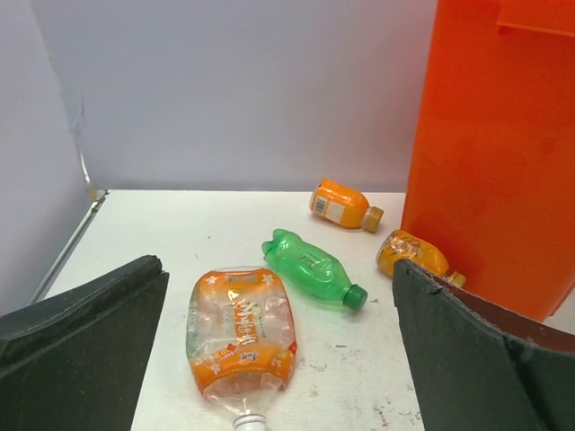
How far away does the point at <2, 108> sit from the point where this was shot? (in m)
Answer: Looks like 0.503 meters.
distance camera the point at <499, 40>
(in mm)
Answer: Roughly 381 millimeters from the viewpoint.
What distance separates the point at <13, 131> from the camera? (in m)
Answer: Its depth is about 0.527 meters.
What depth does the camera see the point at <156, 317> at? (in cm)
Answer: 14.1 centimeters from the camera.
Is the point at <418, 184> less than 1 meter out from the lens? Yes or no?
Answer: Yes
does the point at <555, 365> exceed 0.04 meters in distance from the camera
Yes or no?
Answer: Yes
